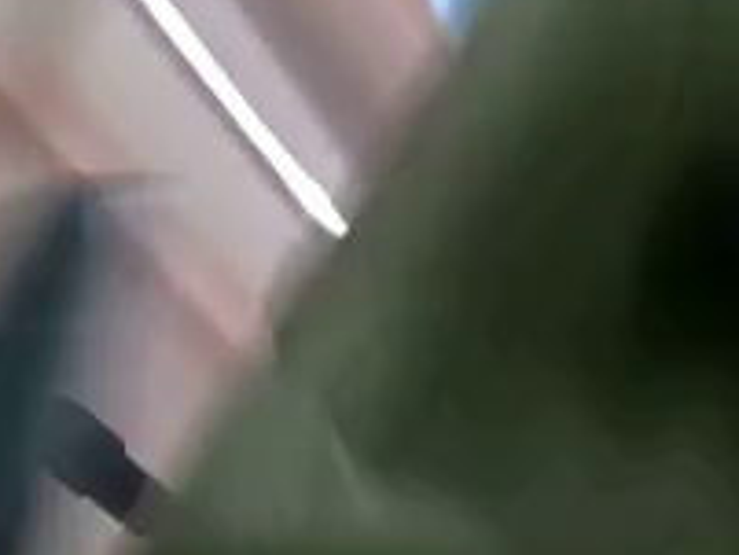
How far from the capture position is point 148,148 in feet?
2.73

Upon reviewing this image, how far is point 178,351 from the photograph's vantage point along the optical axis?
958 millimetres

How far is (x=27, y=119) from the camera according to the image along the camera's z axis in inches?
31.80

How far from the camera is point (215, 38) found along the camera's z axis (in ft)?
2.54

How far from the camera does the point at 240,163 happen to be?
33.27 inches

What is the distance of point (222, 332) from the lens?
0.97 m

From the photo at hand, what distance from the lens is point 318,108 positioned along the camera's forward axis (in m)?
0.83

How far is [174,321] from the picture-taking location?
0.94 meters

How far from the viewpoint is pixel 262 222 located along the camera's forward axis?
0.89 meters
